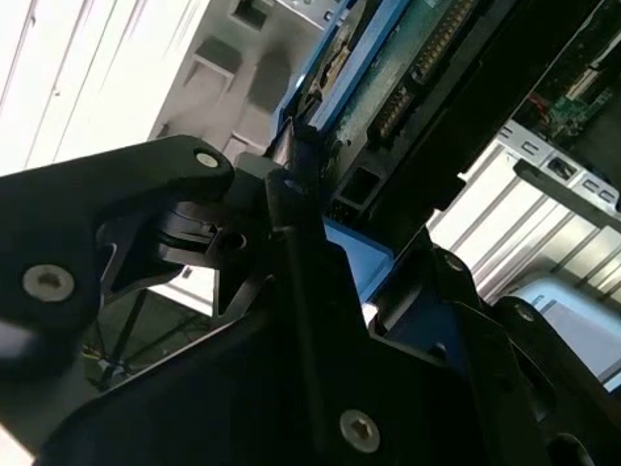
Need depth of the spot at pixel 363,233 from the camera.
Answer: 13.4 cm
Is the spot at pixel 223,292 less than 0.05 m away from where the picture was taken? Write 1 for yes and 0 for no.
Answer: 0
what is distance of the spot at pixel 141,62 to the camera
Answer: 47.4 cm
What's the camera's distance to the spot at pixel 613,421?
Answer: 10.0 cm
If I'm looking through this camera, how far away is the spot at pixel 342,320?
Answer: 8.5 cm
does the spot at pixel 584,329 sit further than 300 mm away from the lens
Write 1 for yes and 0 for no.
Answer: 1
